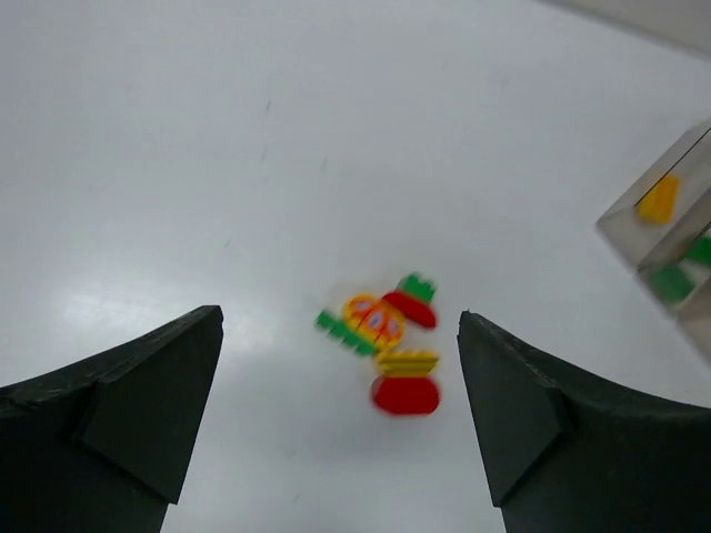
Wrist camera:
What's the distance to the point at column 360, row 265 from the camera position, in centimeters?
46
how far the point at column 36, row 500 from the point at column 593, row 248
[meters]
0.58
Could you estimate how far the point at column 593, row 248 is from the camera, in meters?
0.53
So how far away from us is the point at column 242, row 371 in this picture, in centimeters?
42
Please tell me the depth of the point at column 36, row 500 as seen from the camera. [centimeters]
7
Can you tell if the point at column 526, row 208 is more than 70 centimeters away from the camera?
no
